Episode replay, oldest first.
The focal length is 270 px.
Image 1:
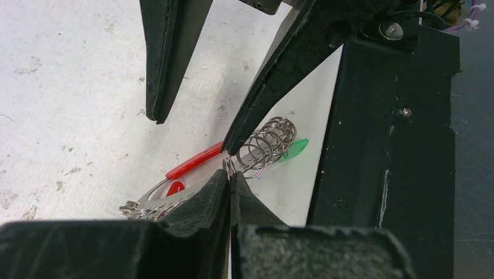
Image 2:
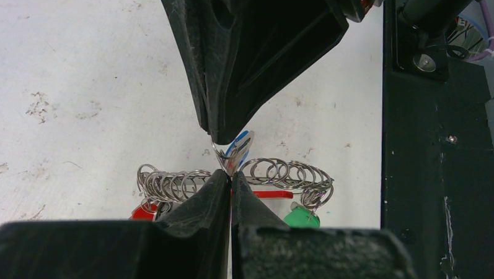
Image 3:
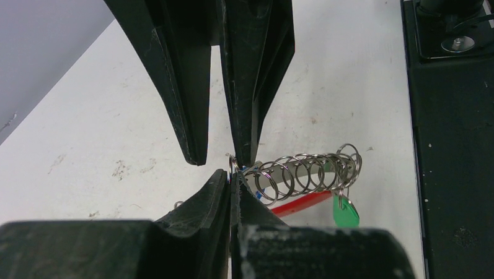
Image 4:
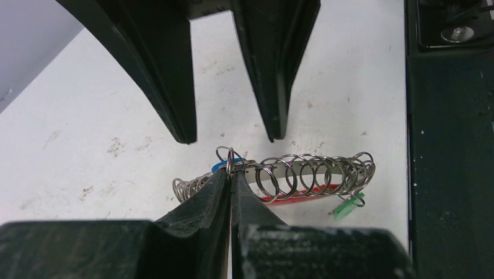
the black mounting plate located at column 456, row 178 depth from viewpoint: 22.6 centimetres.
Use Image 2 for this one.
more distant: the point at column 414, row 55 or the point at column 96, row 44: The point at column 414, row 55.
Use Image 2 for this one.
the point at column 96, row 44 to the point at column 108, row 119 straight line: 10.0 centimetres.
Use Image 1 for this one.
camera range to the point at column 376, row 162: 26.8 centimetres.
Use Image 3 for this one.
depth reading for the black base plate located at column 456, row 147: 24.6 centimetres.
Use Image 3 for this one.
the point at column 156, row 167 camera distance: 34.6 centimetres.
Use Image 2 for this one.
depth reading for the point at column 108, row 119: 26.2 centimetres.
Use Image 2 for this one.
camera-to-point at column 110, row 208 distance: 22.7 centimetres.
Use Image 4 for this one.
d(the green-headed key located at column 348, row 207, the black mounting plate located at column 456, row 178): 9.0 centimetres.
